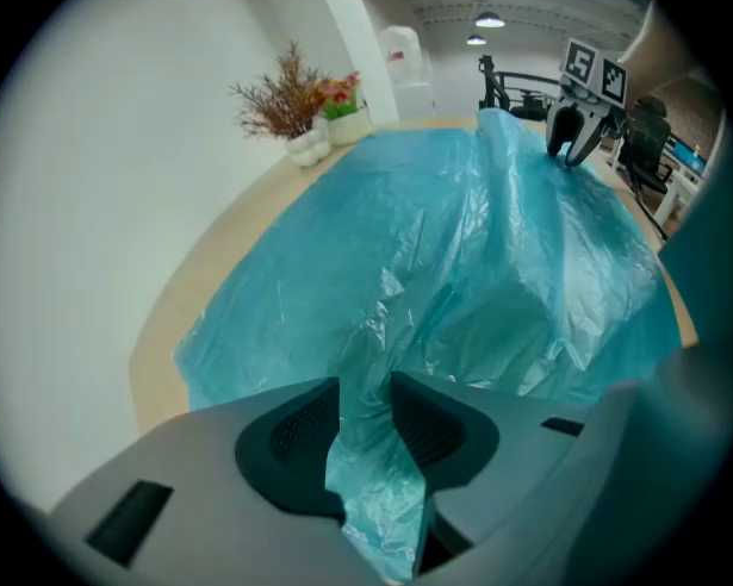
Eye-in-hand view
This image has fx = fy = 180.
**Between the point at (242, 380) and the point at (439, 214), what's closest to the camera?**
point at (242, 380)

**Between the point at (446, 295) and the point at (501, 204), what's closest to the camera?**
point at (446, 295)

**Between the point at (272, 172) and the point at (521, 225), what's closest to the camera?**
point at (521, 225)

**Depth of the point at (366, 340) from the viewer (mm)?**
121

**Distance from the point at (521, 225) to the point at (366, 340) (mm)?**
178

